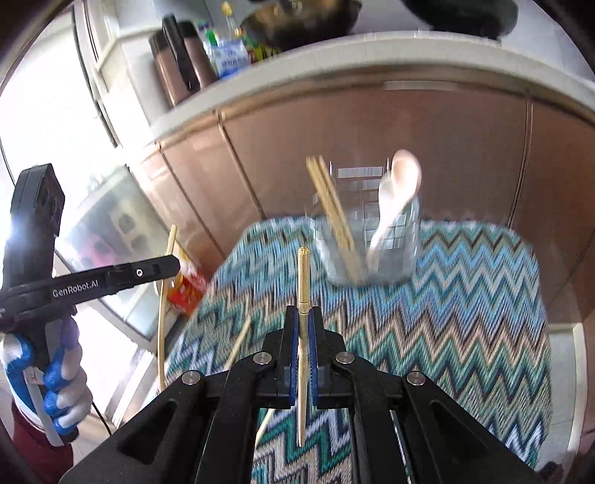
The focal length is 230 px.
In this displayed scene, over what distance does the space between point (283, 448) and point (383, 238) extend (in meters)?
0.288

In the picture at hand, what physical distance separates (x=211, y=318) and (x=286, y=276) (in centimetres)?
15.7

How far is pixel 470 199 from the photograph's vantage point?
32.3cm

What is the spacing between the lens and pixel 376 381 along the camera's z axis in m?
0.068

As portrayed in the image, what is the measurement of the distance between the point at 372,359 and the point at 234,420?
24.7cm

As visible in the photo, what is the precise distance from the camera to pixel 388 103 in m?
0.270

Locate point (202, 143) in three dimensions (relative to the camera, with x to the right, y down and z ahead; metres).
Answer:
(-0.230, -0.252, 0.447)

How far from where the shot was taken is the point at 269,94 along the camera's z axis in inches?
12.55

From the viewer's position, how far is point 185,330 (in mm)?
374

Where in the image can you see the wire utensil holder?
(372,246)

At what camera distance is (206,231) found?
722 millimetres

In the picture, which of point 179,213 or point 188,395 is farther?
point 179,213

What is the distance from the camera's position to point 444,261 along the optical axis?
31.1 centimetres

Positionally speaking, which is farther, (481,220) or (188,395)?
(481,220)

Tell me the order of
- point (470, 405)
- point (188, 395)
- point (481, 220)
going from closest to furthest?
point (188, 395)
point (470, 405)
point (481, 220)

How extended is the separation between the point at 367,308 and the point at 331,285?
7.4 centimetres

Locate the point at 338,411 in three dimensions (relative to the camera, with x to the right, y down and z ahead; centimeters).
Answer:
(4.2, 18.6, 22.2)

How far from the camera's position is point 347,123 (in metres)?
0.320
